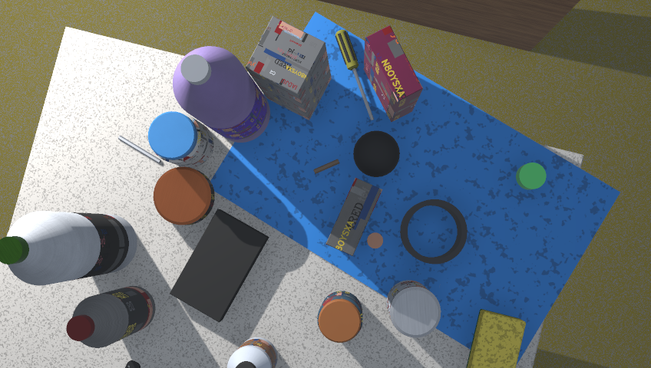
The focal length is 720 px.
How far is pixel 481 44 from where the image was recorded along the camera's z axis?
5.917 ft

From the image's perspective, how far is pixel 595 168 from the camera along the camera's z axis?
177.3cm

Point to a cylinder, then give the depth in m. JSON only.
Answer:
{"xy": [530, 175], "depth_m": 1.039}

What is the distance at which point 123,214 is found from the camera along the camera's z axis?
3.567 ft

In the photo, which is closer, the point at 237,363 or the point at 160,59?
the point at 237,363

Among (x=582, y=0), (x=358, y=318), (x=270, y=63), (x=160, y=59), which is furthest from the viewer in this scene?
(x=582, y=0)

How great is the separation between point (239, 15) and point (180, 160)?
93.4 cm

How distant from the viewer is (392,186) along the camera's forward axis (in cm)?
106.9

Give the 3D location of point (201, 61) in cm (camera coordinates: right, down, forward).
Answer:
(-13.3, -13.1, 77.5)

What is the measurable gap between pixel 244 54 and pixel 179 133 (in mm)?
895

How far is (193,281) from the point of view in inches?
41.27

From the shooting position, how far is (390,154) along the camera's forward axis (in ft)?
3.32

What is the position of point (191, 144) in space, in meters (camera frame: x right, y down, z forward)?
(-0.180, -0.053, 0.971)

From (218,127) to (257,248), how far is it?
0.693 feet

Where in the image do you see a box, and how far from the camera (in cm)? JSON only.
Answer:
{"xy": [219, 265], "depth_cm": 104.8}

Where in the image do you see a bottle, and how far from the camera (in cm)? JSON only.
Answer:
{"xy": [221, 93], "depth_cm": 82.1}

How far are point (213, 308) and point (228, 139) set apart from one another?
0.823 feet

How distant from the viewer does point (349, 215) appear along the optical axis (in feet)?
2.95

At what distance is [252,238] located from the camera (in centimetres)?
104.8

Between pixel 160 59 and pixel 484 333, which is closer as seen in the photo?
pixel 484 333
